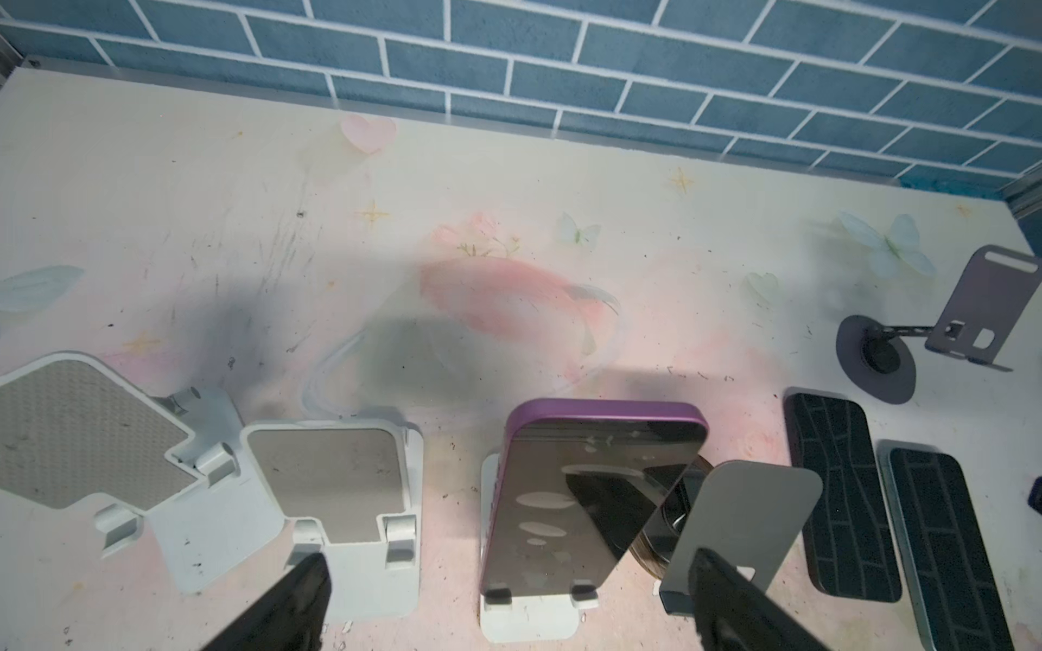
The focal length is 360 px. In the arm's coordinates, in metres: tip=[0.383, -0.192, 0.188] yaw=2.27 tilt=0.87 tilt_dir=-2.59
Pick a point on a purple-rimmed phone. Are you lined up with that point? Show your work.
Purple-rimmed phone: at (593, 496)
Spot straight below the gripper: (481, 536)
Error right in the picture ~ 0.039 m
Error up in the picture ~ 0.014 m
Picture right, in the arm's axes = (cos(yaw), sin(yaw)) = (cos(2.27), sin(2.27)) = (-0.644, 0.765)
Picture up, in the arm's axes = (-sin(yaw), cos(yaw)) = (-0.765, -0.644)
Move = error right * picture right + error up * picture up = 0.039 * (-0.644, 0.765) + 0.014 * (-0.765, -0.644) = (-0.036, 0.021) m
Goal = tip + move = (0.383, -0.192) + (-0.036, 0.021) = (0.347, -0.171) m
Distance to move = sqrt((-0.036)**2 + 0.021**2) = 0.042 m
Lined up (within 0.02 m)? 0.042 >= 0.02, so no
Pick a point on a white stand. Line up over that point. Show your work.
White stand: at (531, 619)
Spot straight below the gripper: (481, 536)
Error right in the picture ~ 0.044 m
Error up in the picture ~ -0.053 m
Picture right, in the arm's axes = (cos(yaw), sin(yaw)) = (cos(2.27), sin(2.27)) = (-0.644, 0.765)
Picture up, in the arm's axes = (-sin(yaw), cos(yaw)) = (-0.765, -0.644)
Move = error right * picture right + error up * picture up = 0.044 * (-0.644, 0.765) + (-0.053) * (-0.765, -0.644) = (0.012, 0.068) m
Goal = tip + move = (0.383, -0.192) + (0.012, 0.068) = (0.395, -0.124) m
Distance to move = sqrt(0.012**2 + 0.068**2) = 0.069 m
Lined up before moving (within 0.02 m)? 0.069 >= 0.02, so no
